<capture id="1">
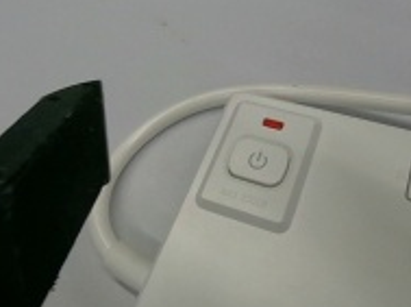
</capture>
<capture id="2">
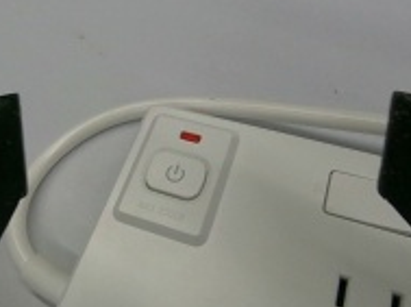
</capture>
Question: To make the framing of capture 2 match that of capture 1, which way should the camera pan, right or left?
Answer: left

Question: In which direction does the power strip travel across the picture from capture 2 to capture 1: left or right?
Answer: right

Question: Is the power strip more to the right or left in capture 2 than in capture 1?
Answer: left

